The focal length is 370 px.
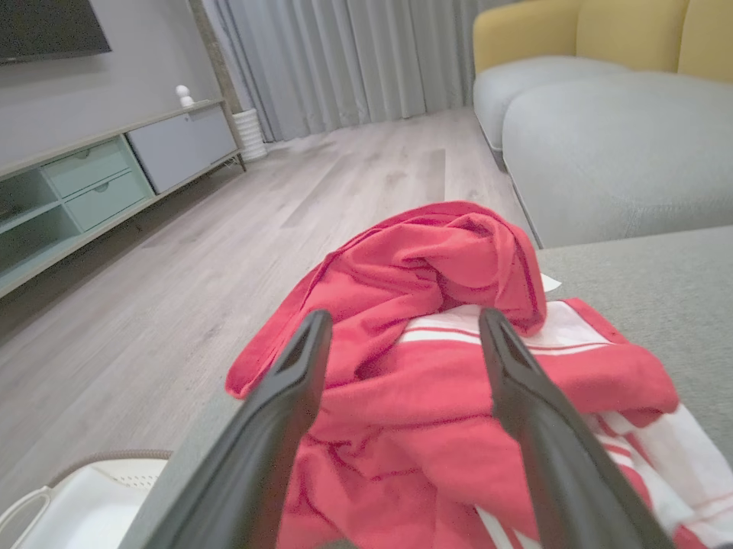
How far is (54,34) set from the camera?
1.846 m

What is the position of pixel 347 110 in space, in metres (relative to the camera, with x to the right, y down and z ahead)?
(-0.166, -1.496, 3.500)

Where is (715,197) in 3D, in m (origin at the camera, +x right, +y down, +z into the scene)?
(0.464, -0.104, 0.445)

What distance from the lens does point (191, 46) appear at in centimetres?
292.3

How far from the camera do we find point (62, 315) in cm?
142.9

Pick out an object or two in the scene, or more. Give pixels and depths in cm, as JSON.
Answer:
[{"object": "pale wooden floor", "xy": [144, 305], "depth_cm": 134.3}]

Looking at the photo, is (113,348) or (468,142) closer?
(113,348)

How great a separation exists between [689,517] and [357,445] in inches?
5.81

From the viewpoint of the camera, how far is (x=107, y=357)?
43.74 inches

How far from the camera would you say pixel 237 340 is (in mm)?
1020

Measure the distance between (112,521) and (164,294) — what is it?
92.6 cm

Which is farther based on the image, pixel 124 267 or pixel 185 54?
pixel 185 54

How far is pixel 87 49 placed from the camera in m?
2.017

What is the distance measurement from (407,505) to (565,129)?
2.909 ft

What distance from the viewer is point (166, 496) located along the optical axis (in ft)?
0.815

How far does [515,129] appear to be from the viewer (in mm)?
1201

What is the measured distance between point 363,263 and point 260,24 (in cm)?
376.0

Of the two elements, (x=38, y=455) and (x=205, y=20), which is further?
(x=205, y=20)
